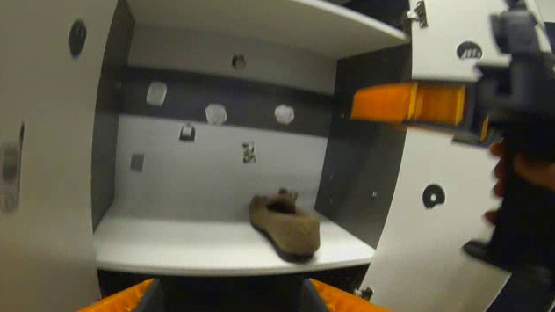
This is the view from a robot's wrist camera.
Measure the straight-line distance from the brown suede-like shoe at <286, 225> to point <100, 122>.
35.3 cm
Estimate depth: the brown suede-like shoe at <286, 225>.
42.0 cm
So is point <435, 238> further from the camera than 80 cm, would you say?
no
Can you tell how far point <54, 228> is from the camera?
17.7 cm
I want to know how far point <75, 37> is from point <54, 228>.
19.1 cm
how far away is point <337, 177> from the camera in this shot
66.0 cm
I'm trying to figure out how much farther back point <268, 3> is than point <75, 37>. Any idea?
21.8 cm
Of point <65, 308> and point <100, 122>, which sits deeper in the scene?
point <100, 122>
